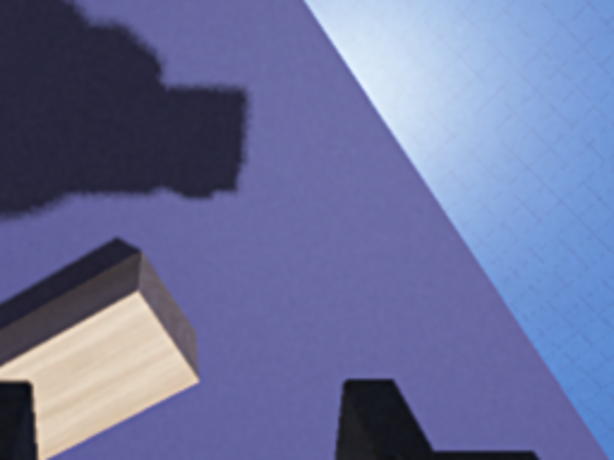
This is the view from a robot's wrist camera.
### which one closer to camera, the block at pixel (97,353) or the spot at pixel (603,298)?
the block at pixel (97,353)

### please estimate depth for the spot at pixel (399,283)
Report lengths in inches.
roughly 10.6 inches

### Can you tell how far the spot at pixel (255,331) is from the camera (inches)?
roughly 10.5 inches

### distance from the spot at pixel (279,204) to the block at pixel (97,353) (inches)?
roughly 3.0 inches

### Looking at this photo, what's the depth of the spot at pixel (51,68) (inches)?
roughly 8.8 inches

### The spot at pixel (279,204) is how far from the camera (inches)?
roughly 9.9 inches

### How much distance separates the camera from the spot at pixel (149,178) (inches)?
roughly 9.5 inches

